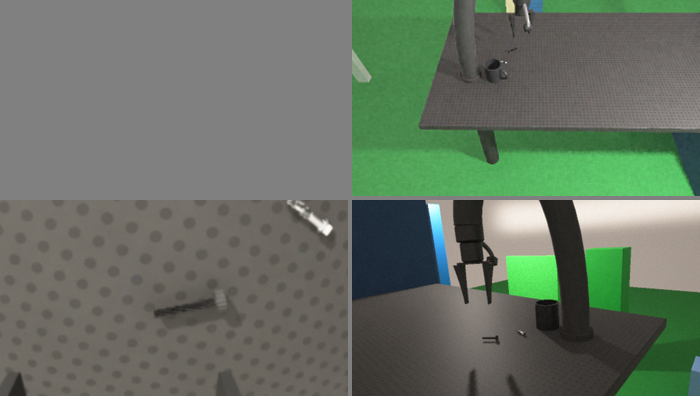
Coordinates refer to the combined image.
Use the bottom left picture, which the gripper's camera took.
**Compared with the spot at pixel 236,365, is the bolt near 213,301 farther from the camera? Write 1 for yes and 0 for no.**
0

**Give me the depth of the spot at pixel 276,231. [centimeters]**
It's 20.6 centimeters away.

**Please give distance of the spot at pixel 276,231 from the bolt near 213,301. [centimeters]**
5.6 centimeters or so.

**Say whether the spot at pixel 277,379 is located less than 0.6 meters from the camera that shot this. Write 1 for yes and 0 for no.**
1

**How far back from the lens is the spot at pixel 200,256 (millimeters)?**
The camera is 209 millimeters from the spot at pixel 200,256.

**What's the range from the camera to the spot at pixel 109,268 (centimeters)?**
Somewhere near 20.6 centimeters.

